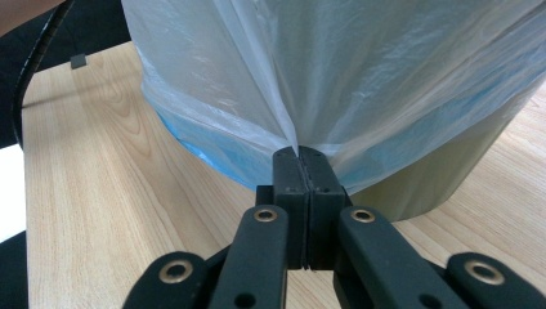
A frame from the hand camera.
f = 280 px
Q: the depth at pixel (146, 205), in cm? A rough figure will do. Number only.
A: 21
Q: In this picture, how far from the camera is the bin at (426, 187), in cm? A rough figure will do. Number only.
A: 15
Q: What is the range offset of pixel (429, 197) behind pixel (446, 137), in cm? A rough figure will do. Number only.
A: 4
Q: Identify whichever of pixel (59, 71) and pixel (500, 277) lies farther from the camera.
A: pixel (59, 71)
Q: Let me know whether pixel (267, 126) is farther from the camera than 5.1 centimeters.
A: Yep.
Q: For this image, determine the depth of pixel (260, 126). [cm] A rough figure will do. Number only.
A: 13
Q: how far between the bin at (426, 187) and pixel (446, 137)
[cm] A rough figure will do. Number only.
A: 4
